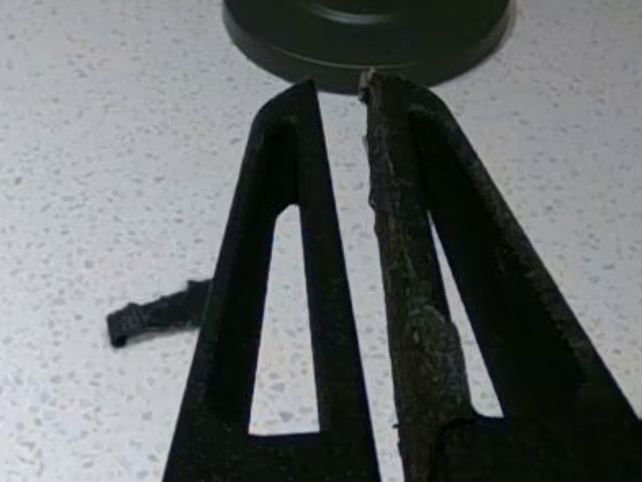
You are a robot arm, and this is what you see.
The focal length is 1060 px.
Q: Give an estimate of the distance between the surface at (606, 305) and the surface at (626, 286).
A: around 0.5 in
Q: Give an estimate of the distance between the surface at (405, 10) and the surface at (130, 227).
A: around 6.7 in
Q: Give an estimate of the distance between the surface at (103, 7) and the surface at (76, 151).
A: around 4.2 in
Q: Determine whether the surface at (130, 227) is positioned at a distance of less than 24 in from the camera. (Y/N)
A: Y
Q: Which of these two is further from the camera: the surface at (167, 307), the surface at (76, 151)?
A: the surface at (76, 151)
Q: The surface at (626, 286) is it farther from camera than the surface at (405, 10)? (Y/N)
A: N
